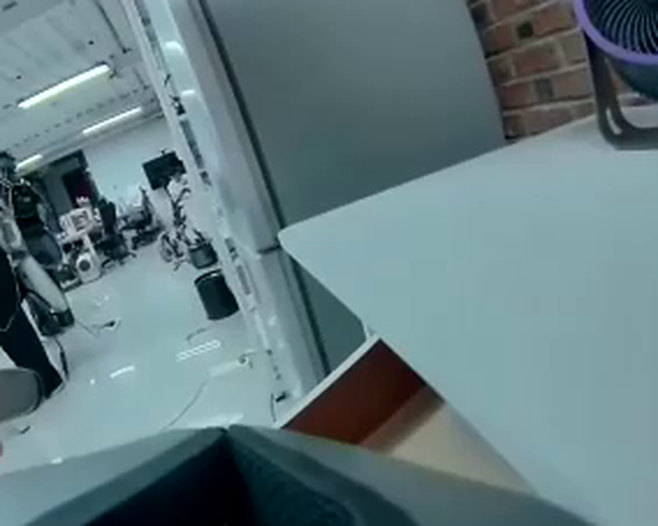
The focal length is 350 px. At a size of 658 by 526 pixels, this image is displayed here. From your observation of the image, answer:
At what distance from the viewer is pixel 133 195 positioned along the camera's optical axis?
330.4 centimetres

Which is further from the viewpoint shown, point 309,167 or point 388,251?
point 309,167

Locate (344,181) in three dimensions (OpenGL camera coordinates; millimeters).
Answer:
(26, 128, -561)

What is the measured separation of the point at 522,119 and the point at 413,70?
28.5 centimetres

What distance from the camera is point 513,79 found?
0.669 meters

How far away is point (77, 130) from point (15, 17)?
4.249 ft

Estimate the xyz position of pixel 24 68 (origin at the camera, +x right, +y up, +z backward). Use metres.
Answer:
(-2.835, 1.975, -2.289)

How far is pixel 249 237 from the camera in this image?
552 mm

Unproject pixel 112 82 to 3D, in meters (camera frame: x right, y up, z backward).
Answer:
(-2.097, 1.888, -2.847)

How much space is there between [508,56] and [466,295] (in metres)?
0.708

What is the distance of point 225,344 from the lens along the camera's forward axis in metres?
1.690

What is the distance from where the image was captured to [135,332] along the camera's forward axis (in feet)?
6.852

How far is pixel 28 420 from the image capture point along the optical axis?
50.19 inches

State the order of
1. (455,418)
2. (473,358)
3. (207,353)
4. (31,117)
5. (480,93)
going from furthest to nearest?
(31,117) → (207,353) → (480,93) → (455,418) → (473,358)

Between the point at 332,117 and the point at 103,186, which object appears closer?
the point at 332,117

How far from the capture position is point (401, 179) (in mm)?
600

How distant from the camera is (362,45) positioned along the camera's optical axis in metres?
0.527

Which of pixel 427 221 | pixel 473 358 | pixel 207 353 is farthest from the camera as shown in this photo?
pixel 207 353

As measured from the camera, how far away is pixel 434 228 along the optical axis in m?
0.258

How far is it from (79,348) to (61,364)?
367 mm

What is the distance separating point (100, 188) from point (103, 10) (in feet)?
6.103

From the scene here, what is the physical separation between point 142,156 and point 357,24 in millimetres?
3485
